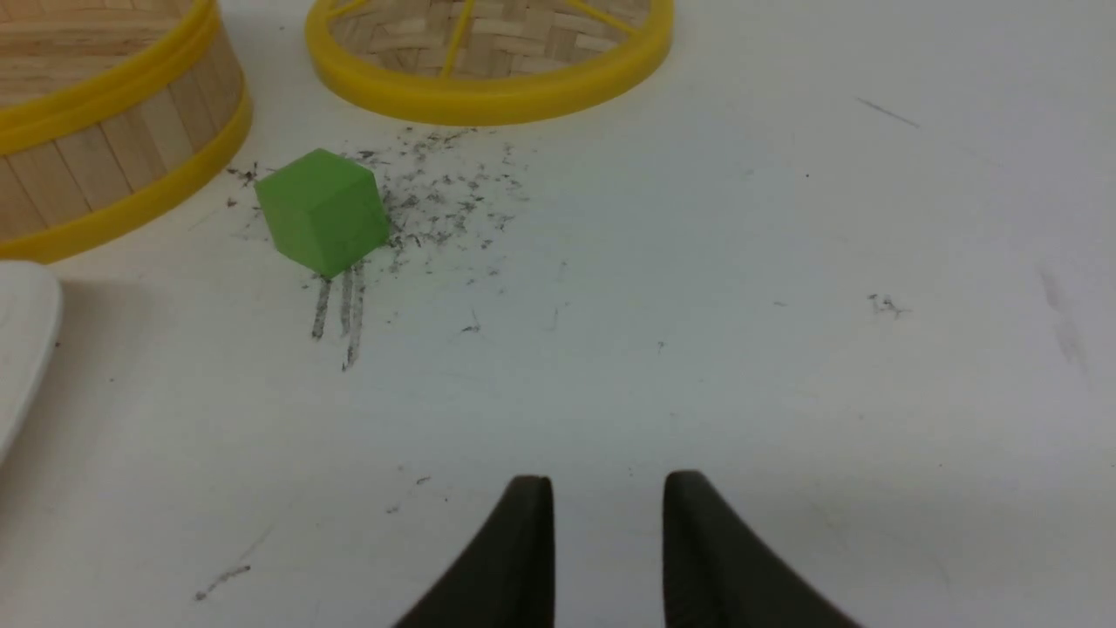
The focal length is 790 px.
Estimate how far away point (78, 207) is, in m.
0.34
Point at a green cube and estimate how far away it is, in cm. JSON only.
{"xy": [323, 212], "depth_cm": 31.6}
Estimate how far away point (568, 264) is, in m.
0.34
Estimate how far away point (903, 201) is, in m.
0.36
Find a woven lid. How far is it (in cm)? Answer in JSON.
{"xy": [487, 52], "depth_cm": 43.0}
